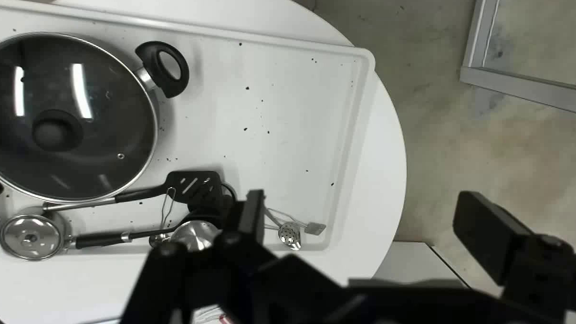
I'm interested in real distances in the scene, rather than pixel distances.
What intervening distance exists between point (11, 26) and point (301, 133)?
1.599 feet

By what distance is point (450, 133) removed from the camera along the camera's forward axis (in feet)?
4.97

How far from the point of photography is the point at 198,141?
2.130 feet

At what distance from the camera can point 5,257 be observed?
25.37 inches

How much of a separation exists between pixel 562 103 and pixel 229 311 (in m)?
1.18

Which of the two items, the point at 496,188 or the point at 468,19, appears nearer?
the point at 468,19

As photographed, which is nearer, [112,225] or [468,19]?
[112,225]

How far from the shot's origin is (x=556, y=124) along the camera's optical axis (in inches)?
63.29

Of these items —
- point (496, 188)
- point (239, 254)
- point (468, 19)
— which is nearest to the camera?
point (239, 254)

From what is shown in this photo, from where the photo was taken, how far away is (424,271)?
1.47 m

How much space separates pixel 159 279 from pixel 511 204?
2.00m

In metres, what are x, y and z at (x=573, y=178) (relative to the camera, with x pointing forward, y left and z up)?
(1.746, -1.440, -0.082)

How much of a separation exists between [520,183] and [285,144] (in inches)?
60.16

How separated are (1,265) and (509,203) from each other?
1.94 metres

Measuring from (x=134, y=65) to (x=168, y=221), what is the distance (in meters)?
0.29

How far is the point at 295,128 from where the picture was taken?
0.67 meters

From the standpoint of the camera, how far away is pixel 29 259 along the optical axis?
62.7 centimetres

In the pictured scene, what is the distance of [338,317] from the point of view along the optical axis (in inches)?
3.00

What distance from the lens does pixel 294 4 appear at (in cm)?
58.5

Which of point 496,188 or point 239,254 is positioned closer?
point 239,254

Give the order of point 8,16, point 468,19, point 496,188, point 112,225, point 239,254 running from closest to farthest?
point 239,254 → point 8,16 → point 112,225 → point 468,19 → point 496,188

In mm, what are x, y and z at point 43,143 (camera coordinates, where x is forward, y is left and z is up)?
(549, 379, 29)

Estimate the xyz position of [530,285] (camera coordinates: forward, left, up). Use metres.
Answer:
(0.088, -0.061, -0.031)
